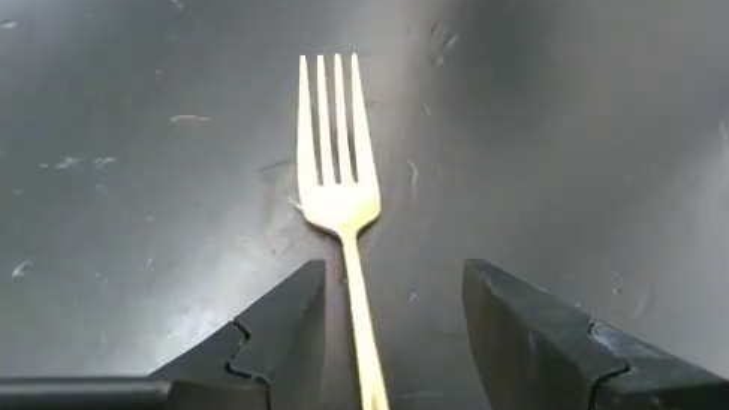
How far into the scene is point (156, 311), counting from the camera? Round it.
14 cm
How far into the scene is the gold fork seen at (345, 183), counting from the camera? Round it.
17 cm
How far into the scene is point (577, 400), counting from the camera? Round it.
6 cm
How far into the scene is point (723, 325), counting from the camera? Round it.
17 cm
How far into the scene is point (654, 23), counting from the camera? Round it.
23 cm
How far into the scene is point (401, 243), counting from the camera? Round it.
16 cm
